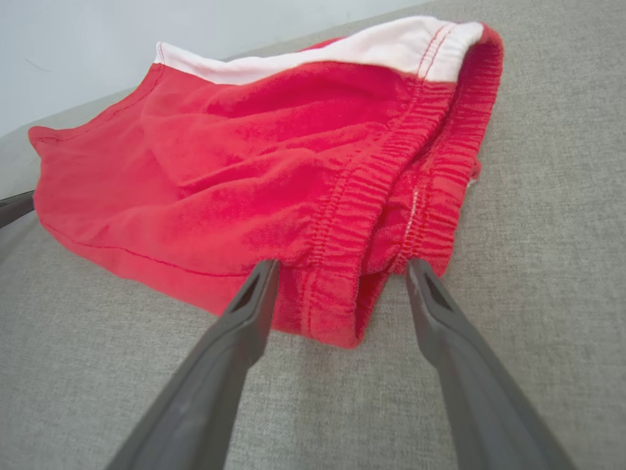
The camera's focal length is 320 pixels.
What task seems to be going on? The gripper seems to be handling or folding a piece of clothing.
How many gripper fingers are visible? Two
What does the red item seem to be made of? Soft fabric
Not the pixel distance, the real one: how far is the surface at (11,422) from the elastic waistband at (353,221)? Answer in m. 0.20 m.
